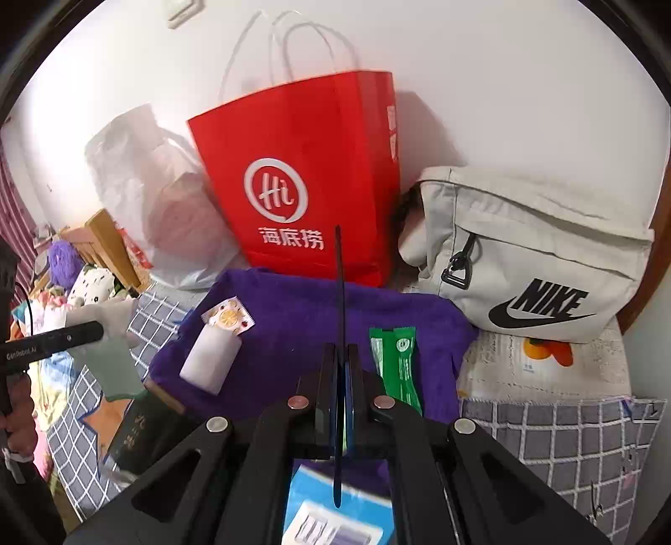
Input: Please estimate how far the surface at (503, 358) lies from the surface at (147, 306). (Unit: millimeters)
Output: about 587 millimeters
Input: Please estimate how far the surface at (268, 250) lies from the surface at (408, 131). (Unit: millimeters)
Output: about 252 millimeters
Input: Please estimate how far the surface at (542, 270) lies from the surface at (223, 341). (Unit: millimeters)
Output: about 361 millimeters
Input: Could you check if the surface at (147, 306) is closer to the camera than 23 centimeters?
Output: no
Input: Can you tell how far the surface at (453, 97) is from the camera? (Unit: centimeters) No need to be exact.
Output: about 23 centimeters
